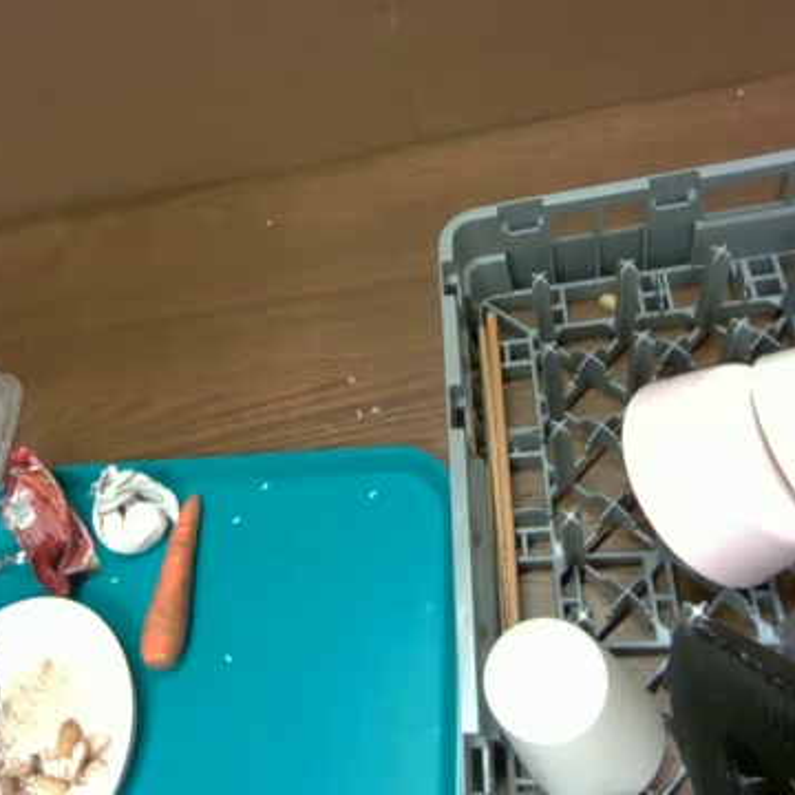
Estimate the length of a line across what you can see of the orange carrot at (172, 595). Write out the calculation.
Real size: about 12.6 cm
Edges: (158, 667), (192, 496)
Size in pixels = sqrt((192 - 158)^2 + (667 - 496)^2) = 174 px
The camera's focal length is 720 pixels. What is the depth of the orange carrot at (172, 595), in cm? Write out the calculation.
Depth = focal length * real size / size in pixels = 720 * 12.6 / 174 = 52.1 cm
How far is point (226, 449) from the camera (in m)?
0.581
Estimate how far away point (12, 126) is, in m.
0.711
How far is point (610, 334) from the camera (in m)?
0.511
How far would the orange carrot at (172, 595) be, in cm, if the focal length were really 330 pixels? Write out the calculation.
Depth = focal length * real size / size in pixels = 330 * 12.6 / 174 = 23.9 cm
